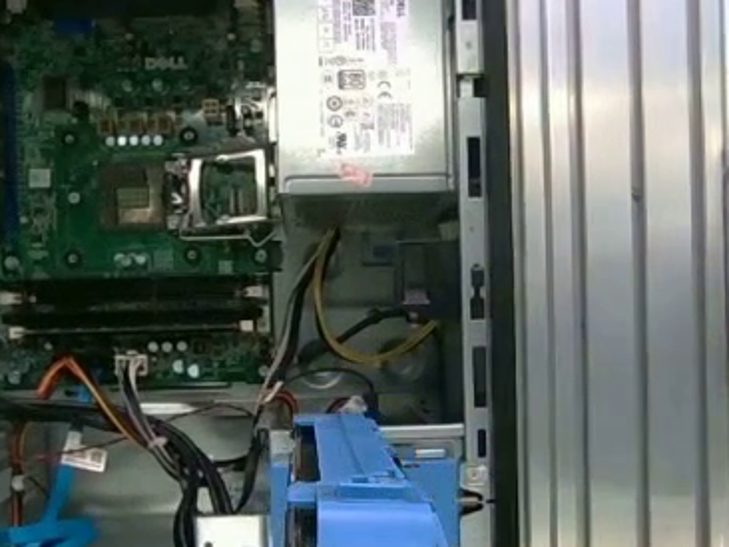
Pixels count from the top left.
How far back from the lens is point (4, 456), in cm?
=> 41.4 centimeters
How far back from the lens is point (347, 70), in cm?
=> 36.2 centimeters
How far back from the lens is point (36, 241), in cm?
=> 48.3 centimeters
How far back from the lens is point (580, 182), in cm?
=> 53.5 centimeters
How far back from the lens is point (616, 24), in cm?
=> 54.2 centimeters
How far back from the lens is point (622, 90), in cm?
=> 54.0 centimeters
